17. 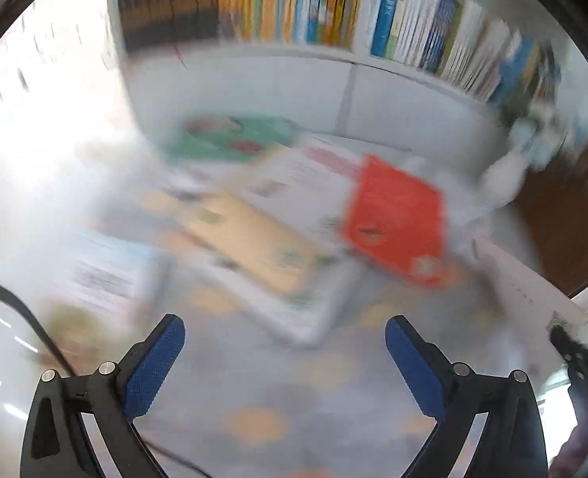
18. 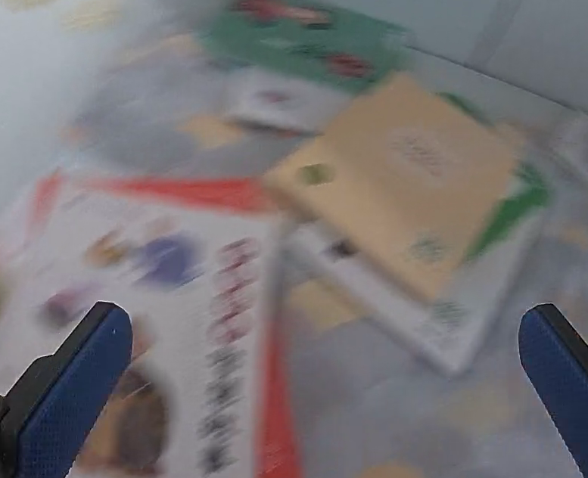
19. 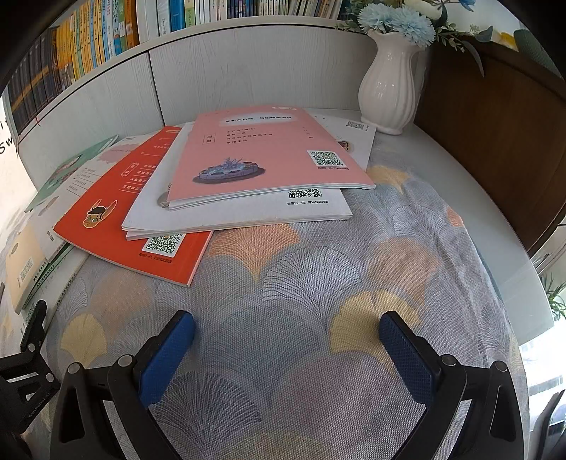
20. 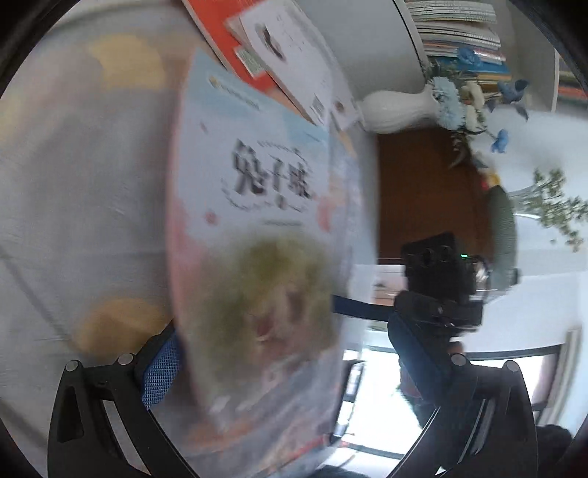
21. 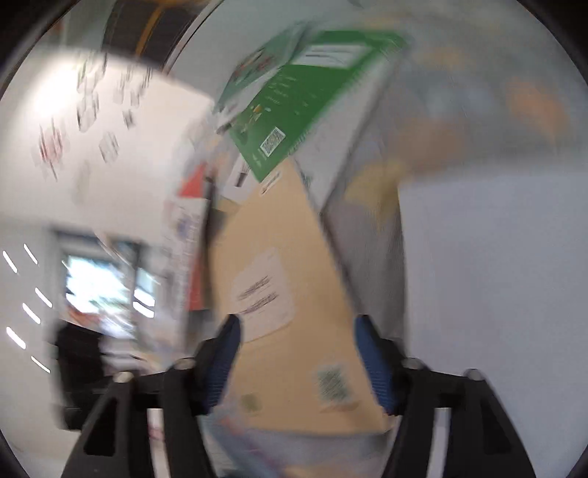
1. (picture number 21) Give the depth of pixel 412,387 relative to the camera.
2.4 in
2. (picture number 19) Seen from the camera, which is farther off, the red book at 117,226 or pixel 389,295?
The red book at 117,226
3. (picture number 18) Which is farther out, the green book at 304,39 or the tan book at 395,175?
The green book
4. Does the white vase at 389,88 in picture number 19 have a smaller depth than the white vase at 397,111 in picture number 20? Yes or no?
Yes
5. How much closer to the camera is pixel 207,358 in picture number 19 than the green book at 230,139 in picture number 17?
12.3 in
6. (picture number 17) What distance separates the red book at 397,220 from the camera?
12.7 in
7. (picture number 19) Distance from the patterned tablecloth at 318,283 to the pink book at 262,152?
5.4 in
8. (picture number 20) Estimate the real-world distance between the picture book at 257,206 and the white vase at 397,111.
15.8 in
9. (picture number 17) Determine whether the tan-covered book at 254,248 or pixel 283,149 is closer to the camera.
The tan-covered book at 254,248
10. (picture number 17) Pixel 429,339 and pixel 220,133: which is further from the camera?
Pixel 220,133
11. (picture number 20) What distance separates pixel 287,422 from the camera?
7.1 in
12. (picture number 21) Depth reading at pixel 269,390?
7.3 in
